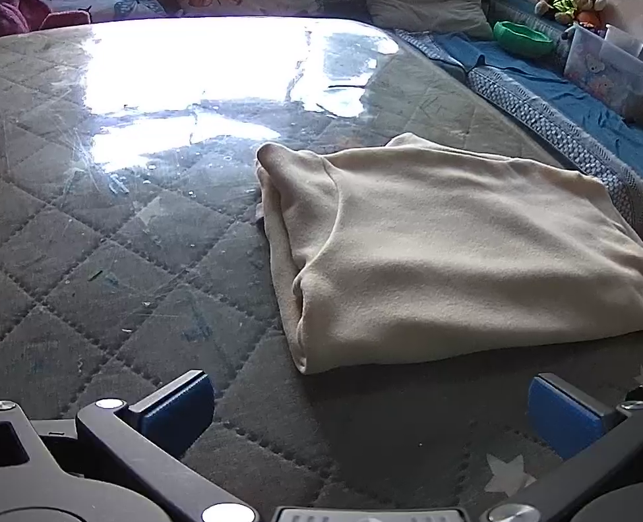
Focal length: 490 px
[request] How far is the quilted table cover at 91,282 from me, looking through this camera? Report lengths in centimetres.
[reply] 22.9
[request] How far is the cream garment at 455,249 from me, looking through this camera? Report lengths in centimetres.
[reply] 26.7
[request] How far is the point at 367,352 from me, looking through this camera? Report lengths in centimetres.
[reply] 21.2
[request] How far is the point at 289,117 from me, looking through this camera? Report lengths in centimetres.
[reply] 38.3
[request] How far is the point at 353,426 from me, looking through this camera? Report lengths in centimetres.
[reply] 20.4
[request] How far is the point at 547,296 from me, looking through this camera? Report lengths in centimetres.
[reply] 25.5
